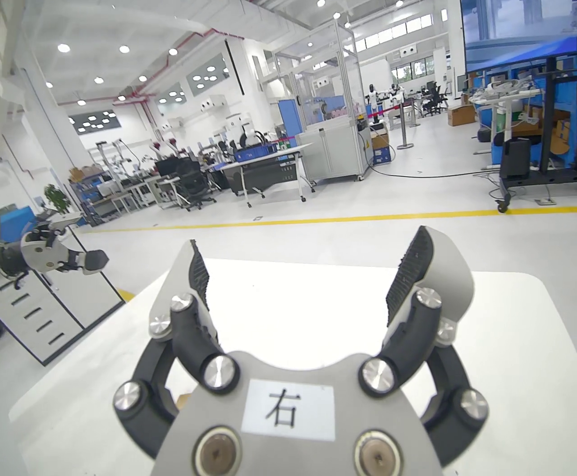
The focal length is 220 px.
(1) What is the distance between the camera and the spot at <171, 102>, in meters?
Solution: Approx. 6.498 meters.
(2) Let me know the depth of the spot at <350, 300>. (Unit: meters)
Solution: Approx. 0.427 meters.
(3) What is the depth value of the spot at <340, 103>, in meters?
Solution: Approx. 3.323 meters.
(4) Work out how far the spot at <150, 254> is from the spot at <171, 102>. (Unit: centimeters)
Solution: Approx. 577.5 centimeters.
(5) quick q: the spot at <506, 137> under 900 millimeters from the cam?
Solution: Nope.
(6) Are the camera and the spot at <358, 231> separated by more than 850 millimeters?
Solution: Yep.
